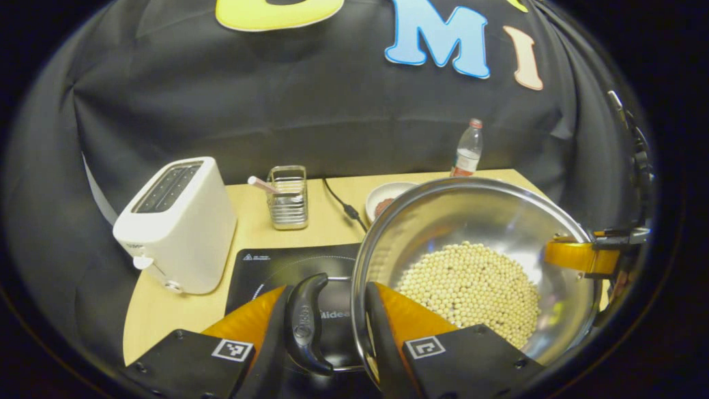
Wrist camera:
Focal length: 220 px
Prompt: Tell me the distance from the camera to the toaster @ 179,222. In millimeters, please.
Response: Maybe 216 mm.

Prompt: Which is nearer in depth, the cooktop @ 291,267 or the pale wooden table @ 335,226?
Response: Going with the cooktop.

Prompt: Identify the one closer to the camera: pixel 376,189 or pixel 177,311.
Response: Pixel 177,311, it seems.

